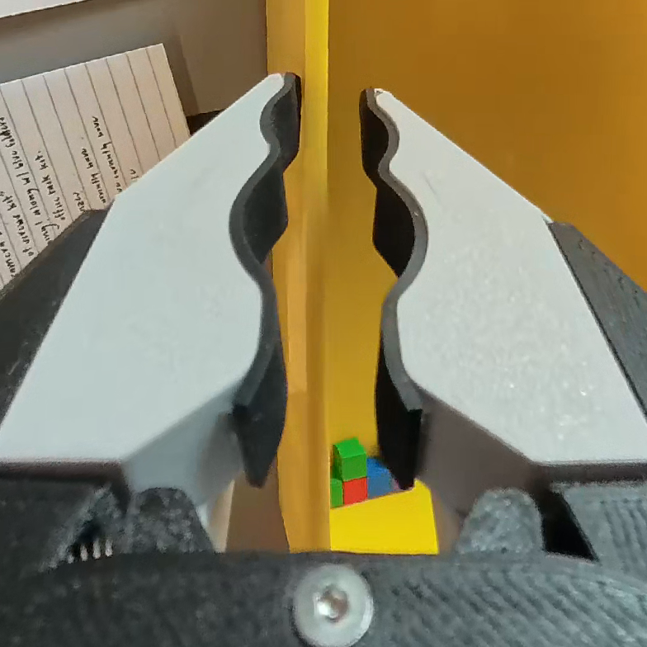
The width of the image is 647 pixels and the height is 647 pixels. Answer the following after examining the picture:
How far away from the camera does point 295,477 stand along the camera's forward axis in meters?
0.19

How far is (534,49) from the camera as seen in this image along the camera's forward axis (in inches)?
9.44

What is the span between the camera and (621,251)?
0.29m

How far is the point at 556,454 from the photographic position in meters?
0.07
